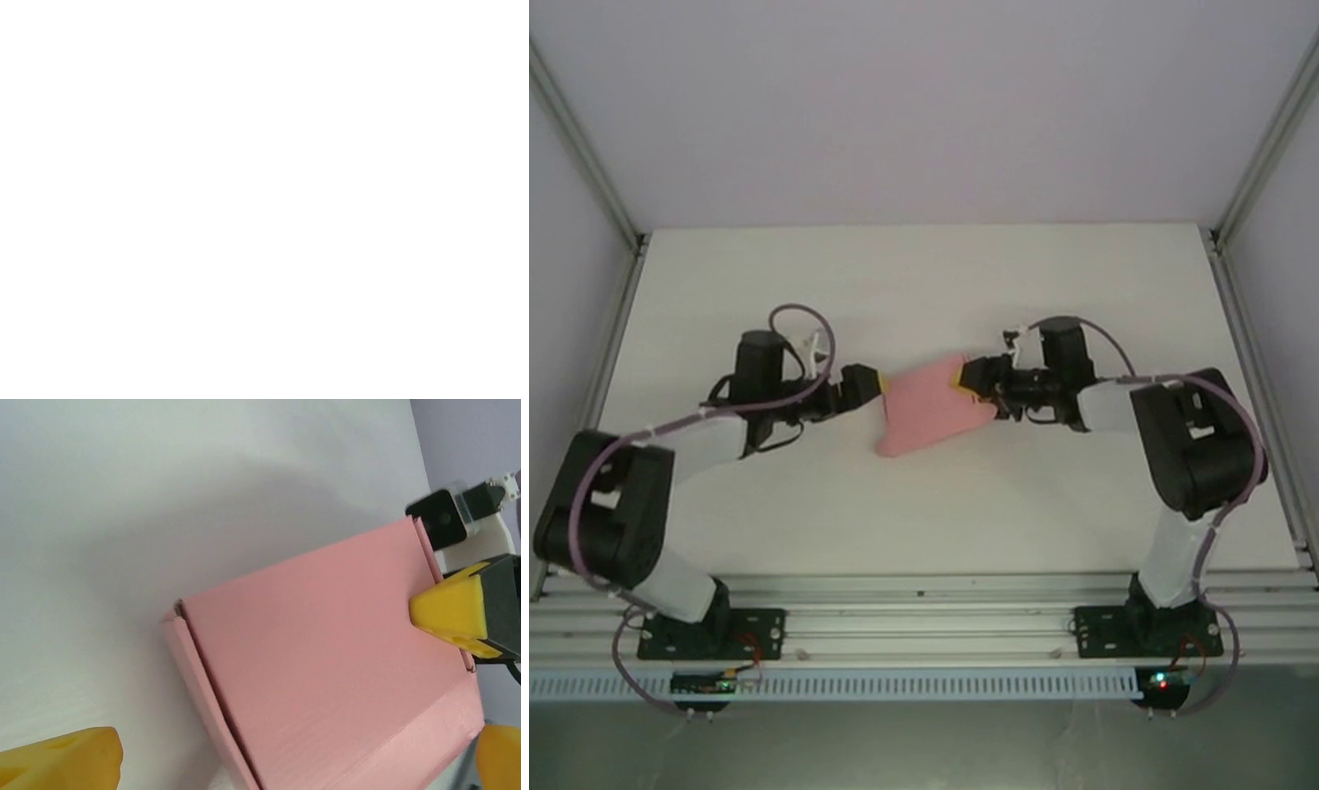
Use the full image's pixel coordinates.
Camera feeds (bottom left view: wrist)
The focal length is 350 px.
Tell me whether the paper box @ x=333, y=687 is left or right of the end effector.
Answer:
right
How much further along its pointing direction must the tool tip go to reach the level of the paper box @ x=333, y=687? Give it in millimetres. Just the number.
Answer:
58
